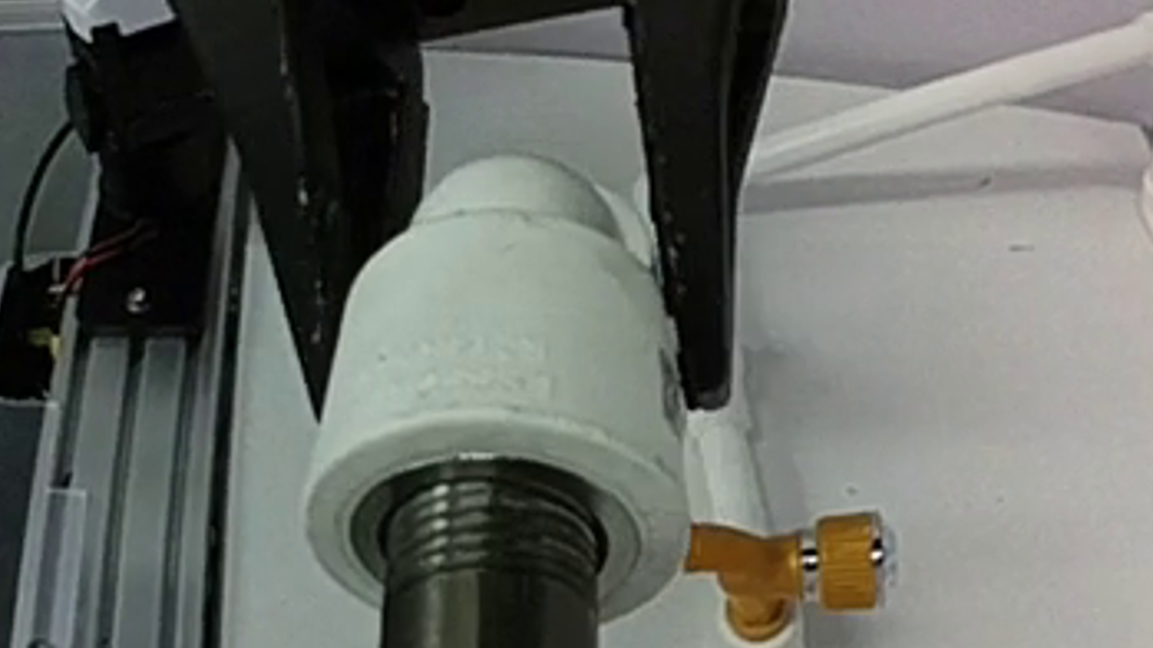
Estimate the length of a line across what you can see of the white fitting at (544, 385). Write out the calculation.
Actual span ≈ 3.4 cm
Edges: (336, 368), (678, 396)
Span in the image = √((678 - 336)² + (396 - 368)²) = 343 px
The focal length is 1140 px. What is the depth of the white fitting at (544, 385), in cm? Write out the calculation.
Depth = focal length × actual span / span in the image = 1140 × 3.4 / 343 = 11.3 cm
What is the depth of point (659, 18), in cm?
11.5
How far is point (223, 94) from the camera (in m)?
0.126
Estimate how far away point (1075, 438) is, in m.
0.641
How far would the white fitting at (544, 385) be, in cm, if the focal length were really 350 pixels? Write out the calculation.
Depth = focal length × actual span / span in the image = 350 × 3.4 / 343 = 3.5 cm
